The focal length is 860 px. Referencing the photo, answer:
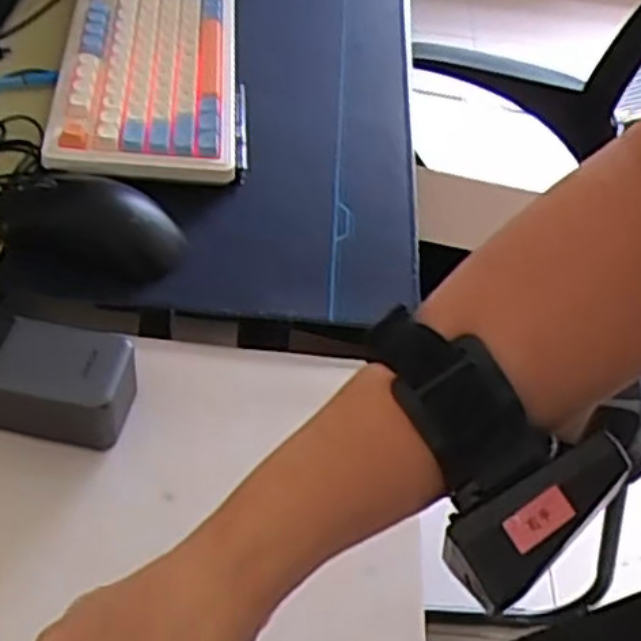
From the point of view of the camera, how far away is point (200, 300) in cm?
58.0

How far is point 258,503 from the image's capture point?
0.962 ft

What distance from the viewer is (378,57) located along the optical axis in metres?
0.82

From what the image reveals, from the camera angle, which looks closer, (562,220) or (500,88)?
(562,220)

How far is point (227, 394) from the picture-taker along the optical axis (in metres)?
0.56

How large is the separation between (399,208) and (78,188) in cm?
24.5

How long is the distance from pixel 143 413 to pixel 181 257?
0.411 feet

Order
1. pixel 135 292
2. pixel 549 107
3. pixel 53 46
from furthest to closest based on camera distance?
1. pixel 549 107
2. pixel 53 46
3. pixel 135 292

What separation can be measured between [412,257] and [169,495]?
24.8cm

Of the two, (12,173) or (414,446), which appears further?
(12,173)

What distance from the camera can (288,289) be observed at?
0.60 m

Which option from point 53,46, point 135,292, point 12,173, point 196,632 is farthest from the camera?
point 53,46

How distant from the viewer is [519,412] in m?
0.30

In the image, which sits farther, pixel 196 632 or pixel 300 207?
pixel 300 207

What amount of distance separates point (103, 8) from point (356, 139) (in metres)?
0.26

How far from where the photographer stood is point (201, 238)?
0.64 metres

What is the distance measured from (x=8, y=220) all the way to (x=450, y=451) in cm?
41.9

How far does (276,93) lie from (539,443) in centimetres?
53.1

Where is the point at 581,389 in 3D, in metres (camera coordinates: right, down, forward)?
(0.093, 0.024, 0.307)

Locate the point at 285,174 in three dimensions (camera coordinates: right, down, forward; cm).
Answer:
(-2.9, -12.0, 70.0)

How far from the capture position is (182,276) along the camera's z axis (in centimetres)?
59.5

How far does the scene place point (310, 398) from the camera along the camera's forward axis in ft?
1.87

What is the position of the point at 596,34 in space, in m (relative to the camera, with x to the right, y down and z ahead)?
(0.739, -0.765, 2.270)
